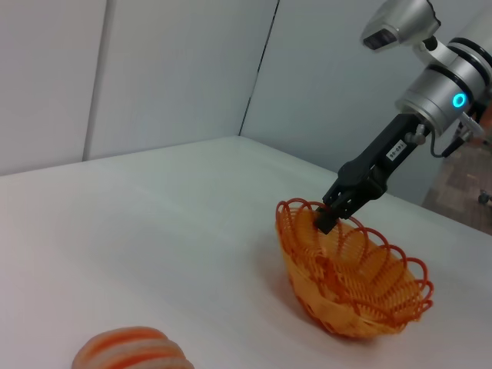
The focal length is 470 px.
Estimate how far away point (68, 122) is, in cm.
50.9
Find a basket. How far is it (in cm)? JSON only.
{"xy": [377, 295], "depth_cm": 41.2}
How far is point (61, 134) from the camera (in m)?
0.51
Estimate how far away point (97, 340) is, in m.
0.24
